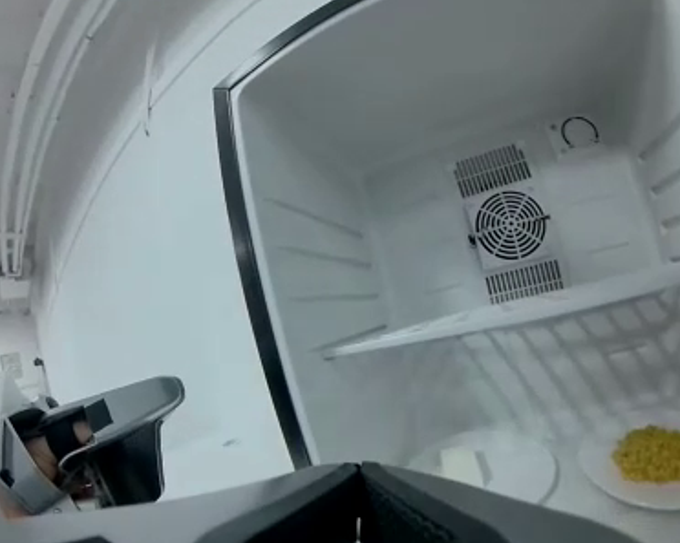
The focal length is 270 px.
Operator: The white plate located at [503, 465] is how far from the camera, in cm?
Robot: 20.6cm.
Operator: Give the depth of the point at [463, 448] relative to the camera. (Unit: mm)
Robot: 225mm.
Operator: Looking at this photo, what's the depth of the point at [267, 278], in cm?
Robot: 19.3cm.
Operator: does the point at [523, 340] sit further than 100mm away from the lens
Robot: Yes.
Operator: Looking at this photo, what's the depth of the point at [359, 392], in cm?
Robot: 23.8cm.
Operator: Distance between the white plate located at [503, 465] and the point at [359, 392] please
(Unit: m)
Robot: 0.172m.
